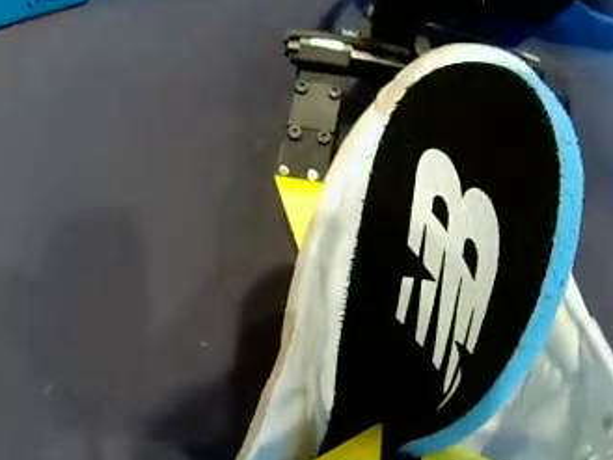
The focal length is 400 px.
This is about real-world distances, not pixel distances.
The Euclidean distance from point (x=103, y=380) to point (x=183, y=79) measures 0.182 m.
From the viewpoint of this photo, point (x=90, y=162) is 0.218 m away.
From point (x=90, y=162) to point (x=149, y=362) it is 0.125 m.
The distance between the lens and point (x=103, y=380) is 0.177 m.
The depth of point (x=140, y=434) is 0.168 m.
